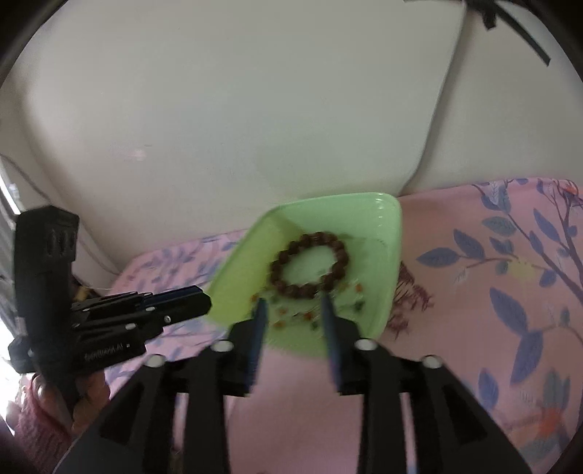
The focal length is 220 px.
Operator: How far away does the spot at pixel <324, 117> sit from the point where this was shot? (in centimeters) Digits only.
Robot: 20.1
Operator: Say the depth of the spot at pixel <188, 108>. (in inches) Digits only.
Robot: 8.5
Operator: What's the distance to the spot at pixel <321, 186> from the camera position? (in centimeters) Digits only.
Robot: 27.0
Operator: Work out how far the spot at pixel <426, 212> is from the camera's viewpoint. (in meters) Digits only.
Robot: 0.224
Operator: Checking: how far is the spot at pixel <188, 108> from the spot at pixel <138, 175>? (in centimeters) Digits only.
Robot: 18.6
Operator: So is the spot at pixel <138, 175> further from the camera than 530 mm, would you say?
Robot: No.
